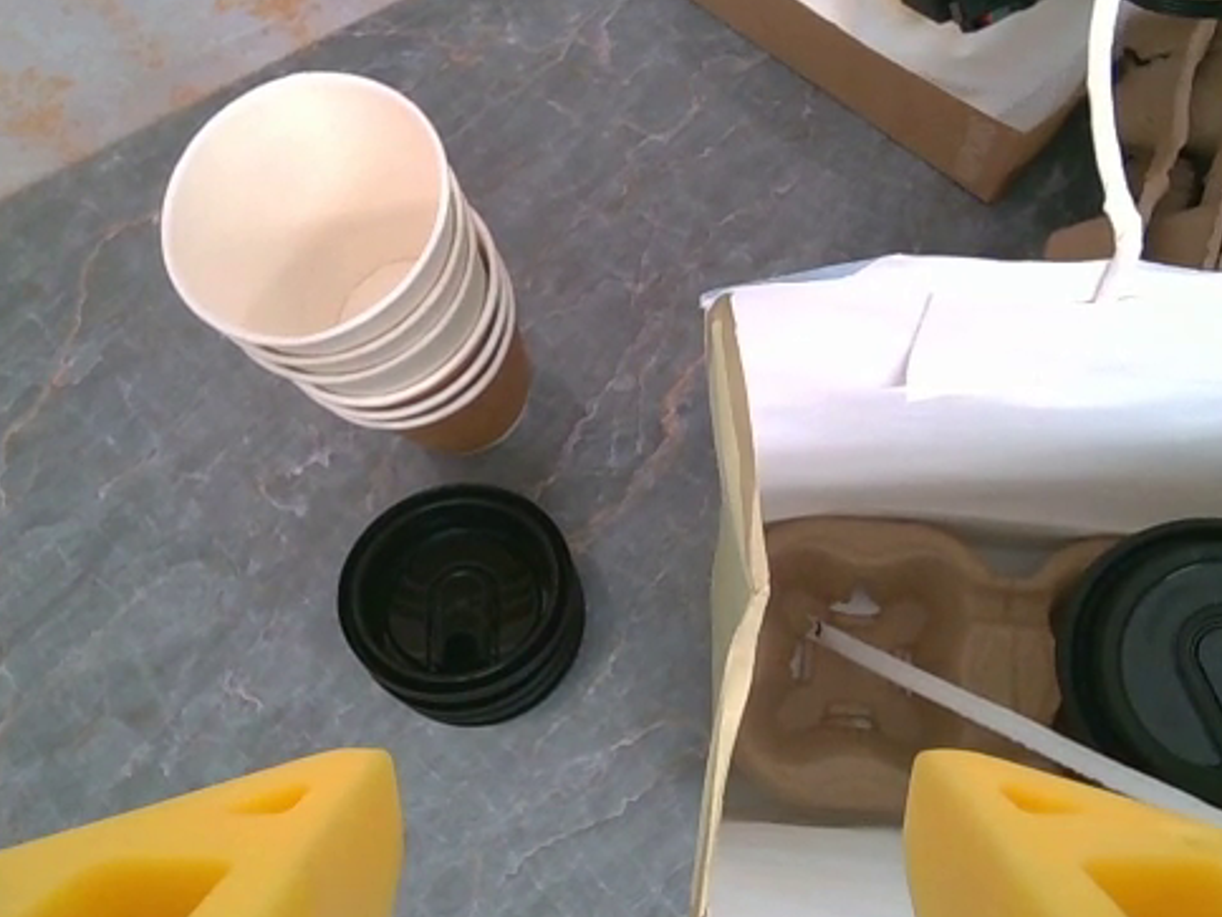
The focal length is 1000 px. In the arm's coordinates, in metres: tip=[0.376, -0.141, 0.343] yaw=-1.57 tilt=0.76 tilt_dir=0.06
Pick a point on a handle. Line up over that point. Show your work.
Handle: pixel (1122, 210)
Spot straight below the gripper: (708, 751)
Error right in the image ≈ 0.074 m
Error up in the image ≈ 0.086 m
Image right, in the arm's axes = (cos(yaw), sin(yaw)) = (cos(-1.57), sin(-1.57)) = (0.001, -1.000)
Image up, in the arm's axes = (-sin(yaw), cos(yaw)) = (1.000, 0.001)
Move = error right × image right + error up × image up = 0.074 × (0.001, -1.000) + 0.086 × (1.000, 0.001) = (0.086, -0.074) m
New position = tip + move = (0.376, -0.141) + (0.086, -0.074) = (0.462, -0.215) m
Length of the move = √(0.086² + (-0.074)²) = 0.113 m
Lined up before moving (within 0.02 m)? 0.113 ≥ 0.02, so no
